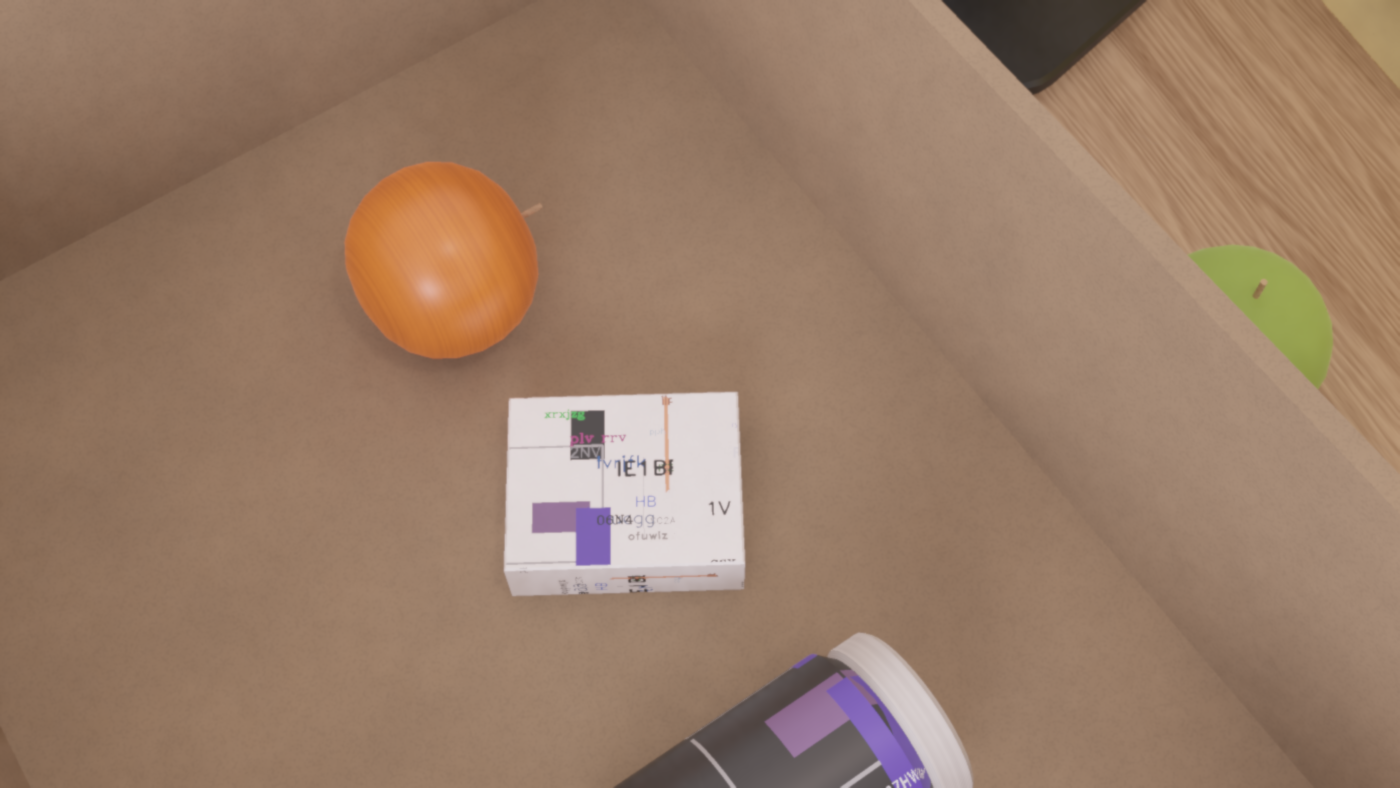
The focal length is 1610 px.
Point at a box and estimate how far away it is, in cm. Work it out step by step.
Pixel: (624, 494)
Edges: (506, 497), (741, 490)
Size in pixels = sqrt((741 - 506)**2 + (497 - 490)**2) = 235 px
Real size ~ 8.8 cm
Distance from the camera = focal length * real size / size in pixels = 1610 * 8.8 / 235 = 60.3 cm
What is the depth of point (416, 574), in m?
0.620
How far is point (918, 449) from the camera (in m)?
0.642
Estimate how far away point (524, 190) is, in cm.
70.0
